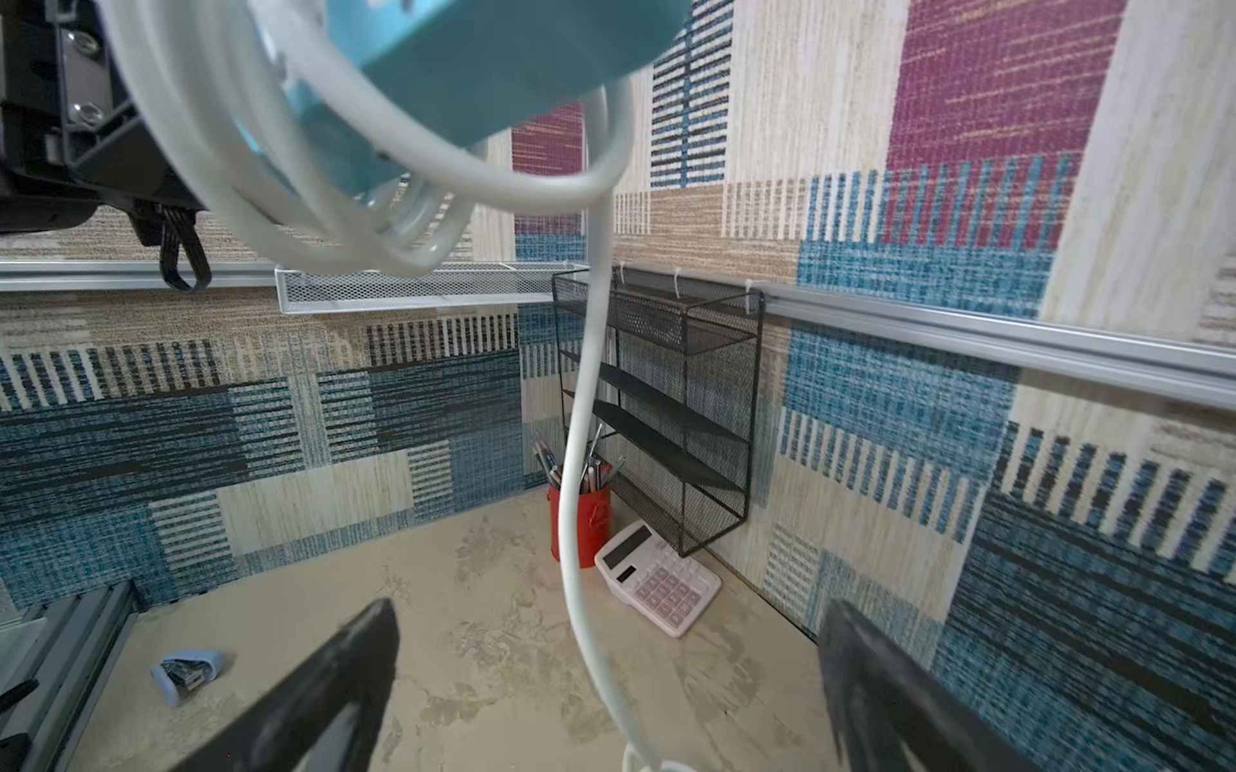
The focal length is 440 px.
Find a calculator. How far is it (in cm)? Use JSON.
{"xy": [663, 583], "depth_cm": 58.8}
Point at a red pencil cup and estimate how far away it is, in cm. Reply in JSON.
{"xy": [594, 516], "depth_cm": 61.8}
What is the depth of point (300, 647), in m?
0.512
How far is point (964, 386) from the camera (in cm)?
38.8
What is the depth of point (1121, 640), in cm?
32.8
